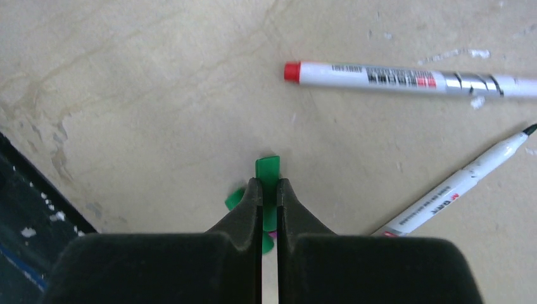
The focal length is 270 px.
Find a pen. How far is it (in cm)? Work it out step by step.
Pixel: (465, 178)
Endpoints: (452, 175), (464, 193)
Size in the image = sqrt((464 - 452)^2 + (193 - 175)^2) = 22 px
Physical size ≈ 1.1 cm
Distance from the camera = focal length * physical size / size in the image = 270 * 1.1 / 22 = 13.5 cm
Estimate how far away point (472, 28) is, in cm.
12.0
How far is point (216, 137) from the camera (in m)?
0.154
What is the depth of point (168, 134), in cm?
15.8
